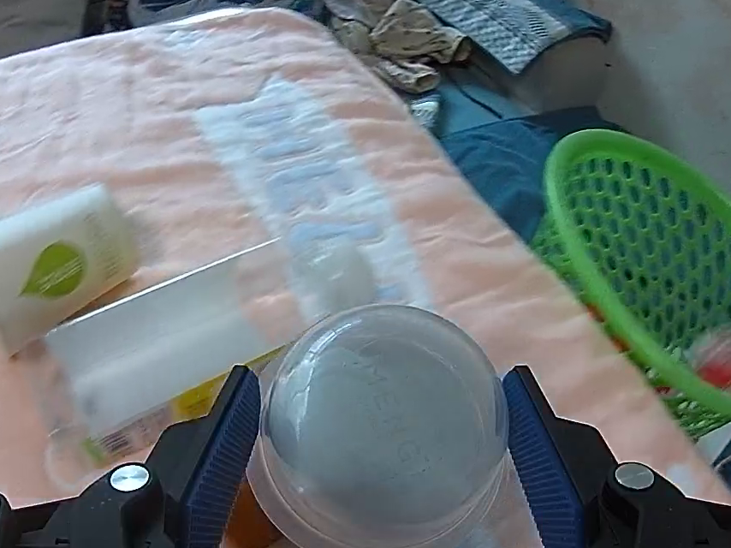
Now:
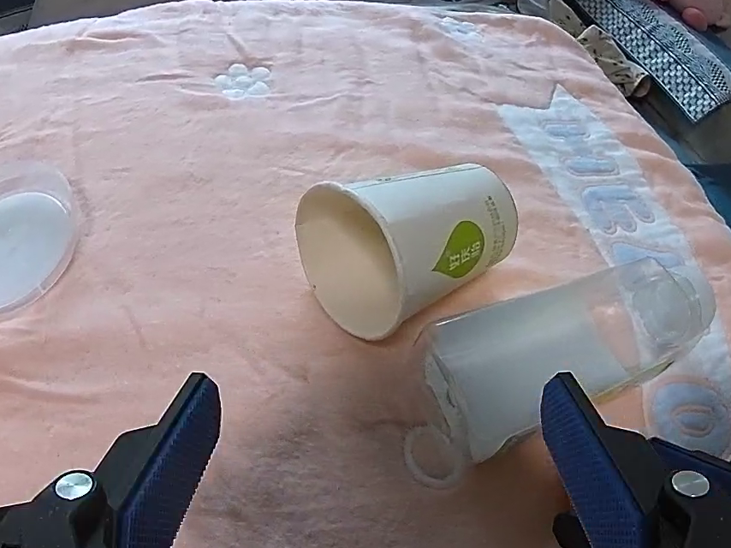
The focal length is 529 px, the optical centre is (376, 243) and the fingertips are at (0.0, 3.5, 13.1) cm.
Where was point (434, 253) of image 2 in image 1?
[21, 279]
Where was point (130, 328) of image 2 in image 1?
out of view
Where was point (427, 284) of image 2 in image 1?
[22, 307]
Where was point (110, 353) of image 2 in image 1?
out of view
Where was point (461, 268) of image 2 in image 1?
[61, 286]
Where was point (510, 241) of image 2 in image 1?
[129, 250]
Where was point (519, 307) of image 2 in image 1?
[121, 314]
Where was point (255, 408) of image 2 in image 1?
out of view
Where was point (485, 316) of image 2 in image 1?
[80, 327]
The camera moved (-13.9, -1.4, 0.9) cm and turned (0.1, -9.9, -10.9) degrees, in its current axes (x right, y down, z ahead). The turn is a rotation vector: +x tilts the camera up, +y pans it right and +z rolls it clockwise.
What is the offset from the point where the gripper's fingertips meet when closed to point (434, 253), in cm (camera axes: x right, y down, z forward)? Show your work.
In image 1: (21, 279)
Lens distortion: too large to triangulate
Estimated depth ≈ 20.1 cm
Right of the camera = (x − centre x) × depth / focal length = (434 − 376) × 20.1 / 529 = 2.2 cm
Down from the camera = (y − centre y) × depth / focal length = (253 − 243) × 20.1 / 529 = 0.4 cm
Offset = (right, down, depth) − fingertips = (2.2, 0.4, 20.1) − (0.0, 3.5, 13.1) = (2.2, -3.1, 7.0) cm
Would closing now pinch that exact spot? no
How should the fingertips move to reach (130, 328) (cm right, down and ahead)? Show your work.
In image 1: out of view, so can't triangulate
Estimated depth ≈ 21.7 cm
Right of the camera ≈ -11.0 cm
Down from the camera ≈ 3.8 cm
Offset = (right, down, depth) − fingertips = (-11.0, 3.8, 21.7) − (0.0, 3.5, 13.1) = (-11.0, 0.3, 8.6) cm
Would closing now pinch that exact spot? no
